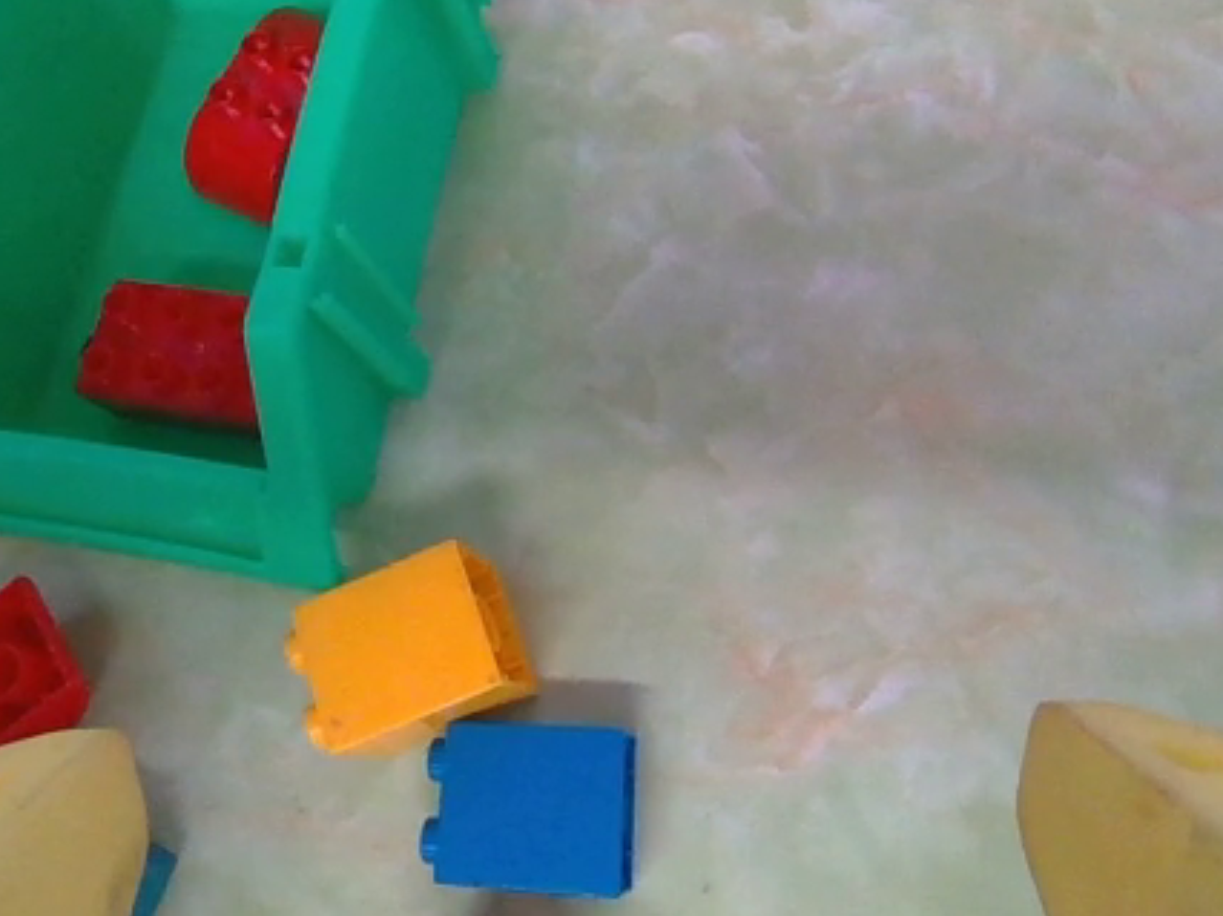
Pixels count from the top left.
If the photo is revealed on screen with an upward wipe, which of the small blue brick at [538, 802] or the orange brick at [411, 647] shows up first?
the small blue brick
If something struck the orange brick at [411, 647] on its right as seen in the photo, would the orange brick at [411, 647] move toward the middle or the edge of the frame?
the edge
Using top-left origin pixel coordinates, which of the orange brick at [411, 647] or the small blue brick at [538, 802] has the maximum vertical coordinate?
the small blue brick
